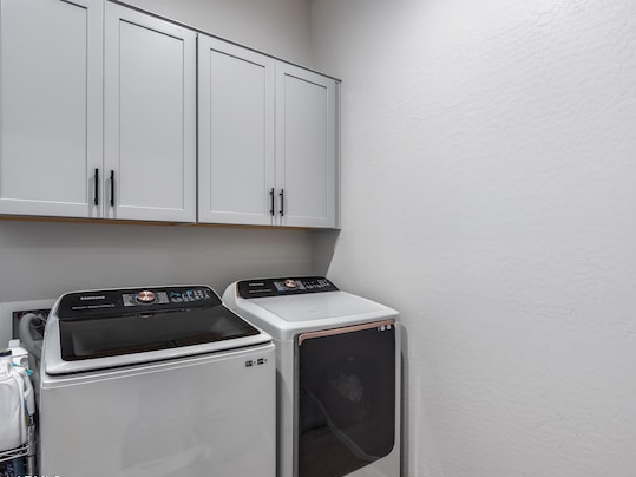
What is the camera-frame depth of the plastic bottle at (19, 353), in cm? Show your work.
Opposite edges: (14, 339), (23, 367)
True span across the line of sight ≈ 10.4 cm
Apparent span = √((23 - 14)² + (367 - 339)²) = 29 px
Focal length ≈ 380 px
Distance from the camera = focal length · true span / apparent span = 380 · 10.4 / 29 = 136.3 cm
